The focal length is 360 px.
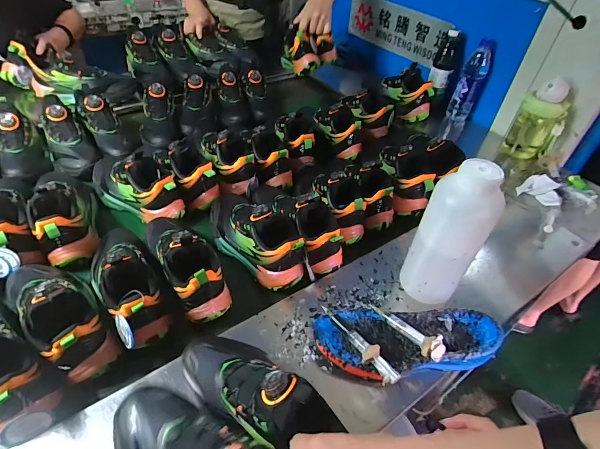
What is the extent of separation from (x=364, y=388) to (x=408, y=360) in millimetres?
76

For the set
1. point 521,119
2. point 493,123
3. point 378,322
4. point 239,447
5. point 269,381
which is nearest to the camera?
point 239,447

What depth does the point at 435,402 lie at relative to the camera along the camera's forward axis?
113.9 centimetres

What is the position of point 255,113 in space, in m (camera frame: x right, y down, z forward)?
(-0.132, -0.327, 1.056)

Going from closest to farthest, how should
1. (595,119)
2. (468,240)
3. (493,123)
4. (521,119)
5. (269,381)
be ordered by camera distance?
(269,381) < (468,240) < (595,119) < (521,119) < (493,123)

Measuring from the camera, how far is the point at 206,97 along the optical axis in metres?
1.002

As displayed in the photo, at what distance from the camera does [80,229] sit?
2.066ft

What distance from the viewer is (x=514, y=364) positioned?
49.88 inches

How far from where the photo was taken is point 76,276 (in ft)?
1.979

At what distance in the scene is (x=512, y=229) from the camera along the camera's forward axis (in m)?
0.945

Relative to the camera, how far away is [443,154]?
794mm

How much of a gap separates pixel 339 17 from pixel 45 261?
4.151 ft

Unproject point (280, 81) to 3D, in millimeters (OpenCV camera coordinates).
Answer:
(-74, -540, 1355)

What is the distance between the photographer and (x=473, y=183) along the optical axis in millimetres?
455

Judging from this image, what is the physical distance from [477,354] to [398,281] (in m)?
0.170

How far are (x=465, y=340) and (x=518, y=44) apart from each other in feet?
2.521

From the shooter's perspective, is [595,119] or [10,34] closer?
[595,119]

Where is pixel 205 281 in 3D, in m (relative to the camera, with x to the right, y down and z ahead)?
(-0.135, 0.082, 0.516)

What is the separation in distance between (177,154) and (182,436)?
0.523 meters

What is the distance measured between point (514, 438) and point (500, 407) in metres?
1.191

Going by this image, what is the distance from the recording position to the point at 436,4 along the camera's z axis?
105.0cm

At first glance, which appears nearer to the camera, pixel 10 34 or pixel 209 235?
pixel 209 235

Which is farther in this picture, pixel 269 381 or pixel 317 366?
pixel 317 366
